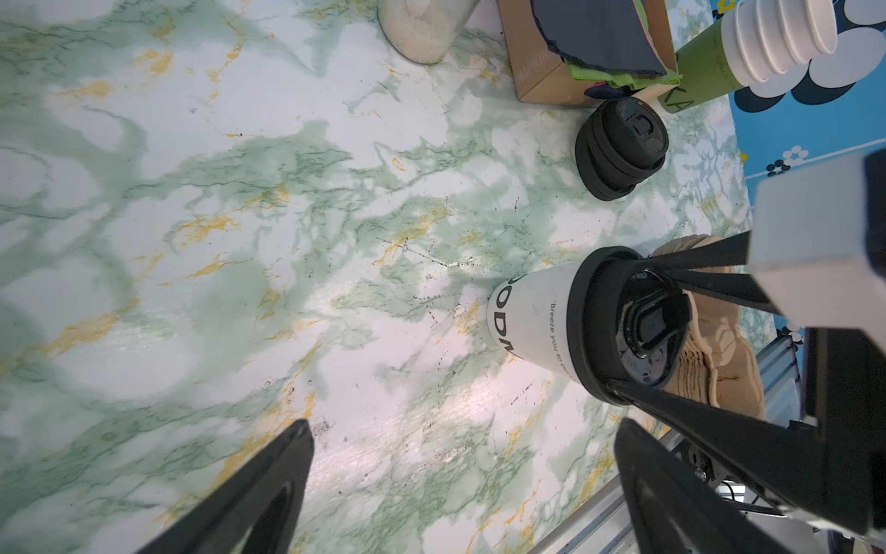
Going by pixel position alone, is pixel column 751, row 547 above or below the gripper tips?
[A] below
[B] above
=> A
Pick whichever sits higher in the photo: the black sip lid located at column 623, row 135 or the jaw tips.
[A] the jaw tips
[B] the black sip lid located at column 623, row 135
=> B
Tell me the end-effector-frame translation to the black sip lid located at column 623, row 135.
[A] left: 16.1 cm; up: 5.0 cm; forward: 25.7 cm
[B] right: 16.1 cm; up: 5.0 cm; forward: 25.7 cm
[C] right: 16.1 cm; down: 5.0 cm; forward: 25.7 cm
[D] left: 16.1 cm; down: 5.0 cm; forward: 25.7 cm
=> B
